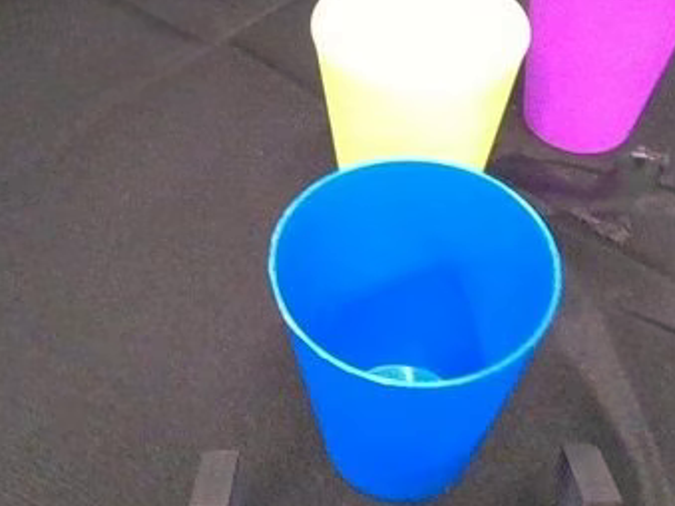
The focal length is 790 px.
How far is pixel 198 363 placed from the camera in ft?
0.827

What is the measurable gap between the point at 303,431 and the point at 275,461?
0.012 metres

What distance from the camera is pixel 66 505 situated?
8.79 inches

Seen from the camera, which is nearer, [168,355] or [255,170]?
[168,355]

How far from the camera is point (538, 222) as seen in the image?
0.584ft

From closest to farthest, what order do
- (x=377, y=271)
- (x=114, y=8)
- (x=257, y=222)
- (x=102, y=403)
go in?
(x=377, y=271)
(x=102, y=403)
(x=257, y=222)
(x=114, y=8)

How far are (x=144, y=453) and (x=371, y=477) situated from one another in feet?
0.228

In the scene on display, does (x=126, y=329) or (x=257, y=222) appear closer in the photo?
(x=126, y=329)

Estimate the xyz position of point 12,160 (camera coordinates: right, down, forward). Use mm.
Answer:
(-129, -37, 312)

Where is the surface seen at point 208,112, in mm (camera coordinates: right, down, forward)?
(-54, -59, 330)

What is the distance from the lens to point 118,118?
0.327 meters

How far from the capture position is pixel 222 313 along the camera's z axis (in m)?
0.264

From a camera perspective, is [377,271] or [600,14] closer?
[377,271]

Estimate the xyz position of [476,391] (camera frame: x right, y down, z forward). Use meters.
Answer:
(0.028, 0.027, 0.156)

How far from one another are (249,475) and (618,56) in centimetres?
18.3

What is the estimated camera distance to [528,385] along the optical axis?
0.245 metres

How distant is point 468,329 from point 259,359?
6.9cm

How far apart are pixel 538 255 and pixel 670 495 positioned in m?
0.094

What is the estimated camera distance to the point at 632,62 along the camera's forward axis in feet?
0.883

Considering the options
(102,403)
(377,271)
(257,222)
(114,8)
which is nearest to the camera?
(377,271)

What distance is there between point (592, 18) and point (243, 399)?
0.550 feet

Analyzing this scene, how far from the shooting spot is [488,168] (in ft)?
1.002

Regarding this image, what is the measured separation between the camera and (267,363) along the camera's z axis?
0.826 feet
